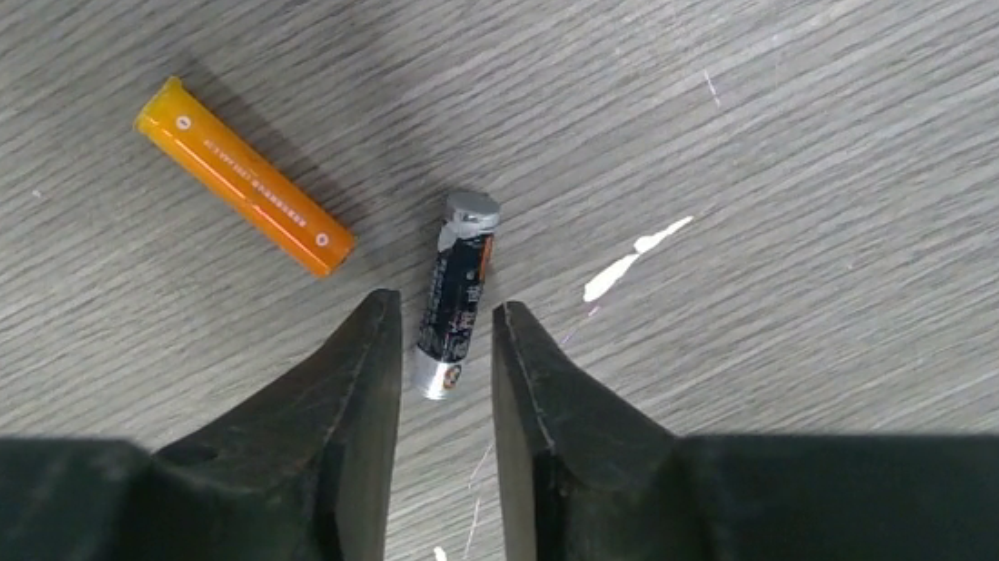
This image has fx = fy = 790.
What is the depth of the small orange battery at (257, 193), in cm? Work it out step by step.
Real size ≈ 4.2 cm
Endpoints: (152, 99), (337, 264)
Size in the image = sqrt((337 - 152)^2 + (264 - 99)^2) = 248 px
Distance = focal length * real size / size in the image = 790 * 4.2 / 248 = 13.4 cm
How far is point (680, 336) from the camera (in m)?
0.17
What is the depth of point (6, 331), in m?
0.15
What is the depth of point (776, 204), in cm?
15.6
